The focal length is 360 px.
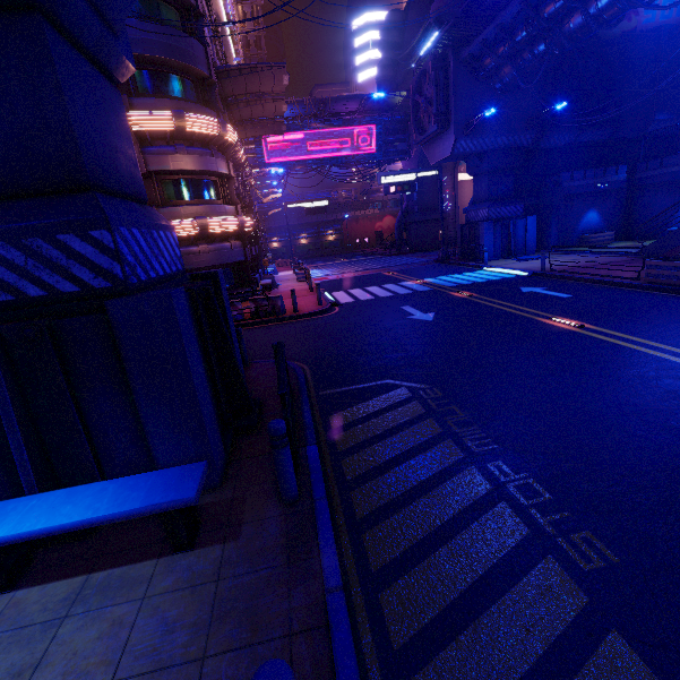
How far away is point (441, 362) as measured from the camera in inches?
349

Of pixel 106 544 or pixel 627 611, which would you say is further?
pixel 106 544

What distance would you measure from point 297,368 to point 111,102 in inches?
242

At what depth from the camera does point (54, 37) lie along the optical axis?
4363mm

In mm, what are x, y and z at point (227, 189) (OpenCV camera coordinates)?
(-6460, -8696, 21065)

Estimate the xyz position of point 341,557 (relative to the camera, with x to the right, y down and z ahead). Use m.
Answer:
(0.02, 2.34, 3.87)

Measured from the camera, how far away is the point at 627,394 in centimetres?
633

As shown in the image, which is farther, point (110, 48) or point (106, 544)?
point (110, 48)

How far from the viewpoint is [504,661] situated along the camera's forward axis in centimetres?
277

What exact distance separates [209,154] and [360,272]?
15174 mm

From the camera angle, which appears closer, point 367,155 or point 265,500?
point 265,500

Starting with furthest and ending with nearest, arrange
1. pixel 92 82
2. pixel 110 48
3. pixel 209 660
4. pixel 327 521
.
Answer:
pixel 110 48 → pixel 92 82 → pixel 327 521 → pixel 209 660

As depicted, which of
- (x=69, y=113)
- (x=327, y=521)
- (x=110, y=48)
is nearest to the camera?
(x=327, y=521)

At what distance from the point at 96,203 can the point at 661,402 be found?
8886mm

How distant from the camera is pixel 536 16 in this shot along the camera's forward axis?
16.5m

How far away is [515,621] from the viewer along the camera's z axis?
9.96 feet

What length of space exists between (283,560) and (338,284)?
873 inches

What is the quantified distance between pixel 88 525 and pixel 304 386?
4800 millimetres

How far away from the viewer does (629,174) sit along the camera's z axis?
92.1ft

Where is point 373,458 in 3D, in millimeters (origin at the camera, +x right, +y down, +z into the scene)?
(519, 1802, 5470)

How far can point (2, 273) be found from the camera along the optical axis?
4.38 m

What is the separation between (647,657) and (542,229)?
96.3ft

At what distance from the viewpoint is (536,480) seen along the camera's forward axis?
4597mm
